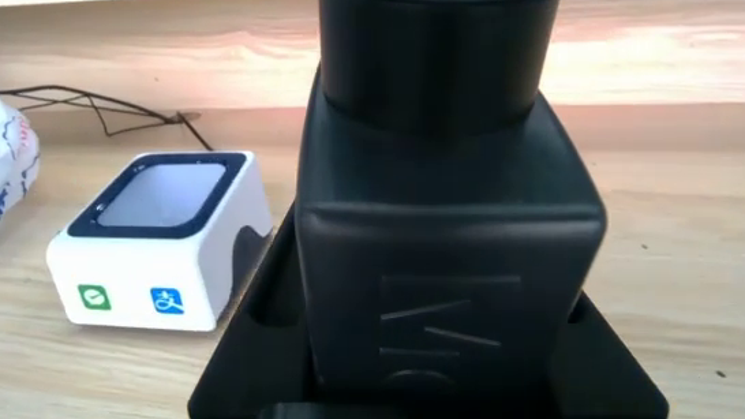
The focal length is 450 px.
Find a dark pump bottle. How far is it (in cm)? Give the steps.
Pixel: (450, 209)
Opposite edges: (299, 182), (591, 182)
Span in the image = 591 - 299 = 292 px
Physical span ~ 3.8 cm
Distance from the camera = focal length * physical span / span in the image = 450 * 3.8 / 292 = 5.9 cm
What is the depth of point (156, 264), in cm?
24.8
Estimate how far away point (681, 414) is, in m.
0.207
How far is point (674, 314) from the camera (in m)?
0.254
